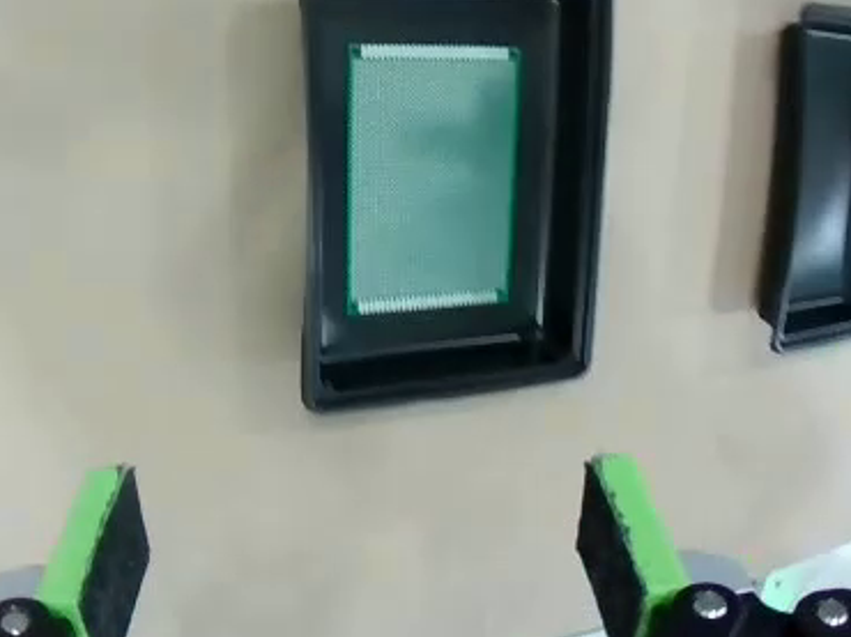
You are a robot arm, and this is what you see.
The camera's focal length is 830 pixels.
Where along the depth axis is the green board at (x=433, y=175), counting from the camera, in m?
around 0.370 m
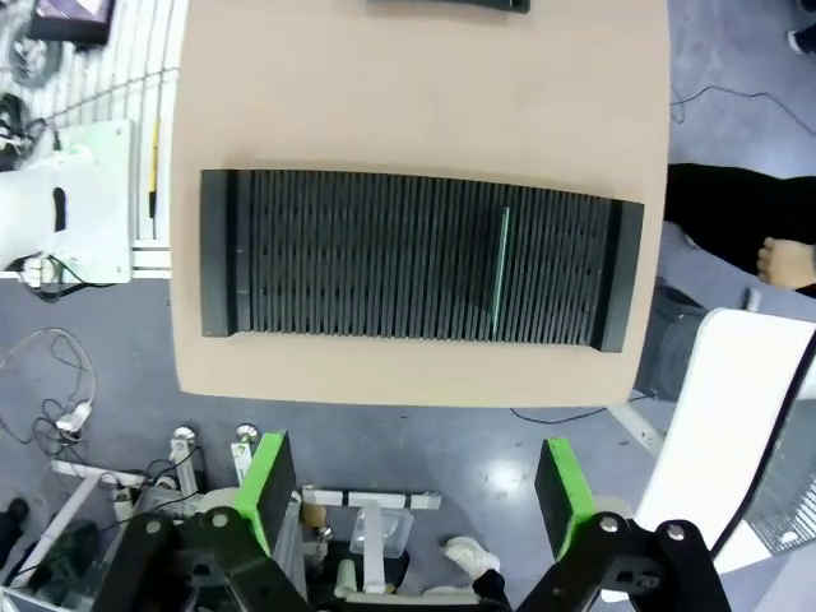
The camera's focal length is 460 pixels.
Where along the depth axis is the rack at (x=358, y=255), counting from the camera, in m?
around 0.477 m
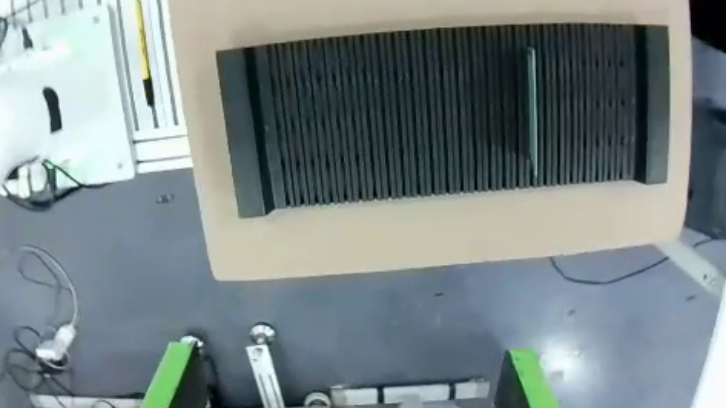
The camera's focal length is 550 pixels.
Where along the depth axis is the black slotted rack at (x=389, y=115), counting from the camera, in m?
around 0.565 m
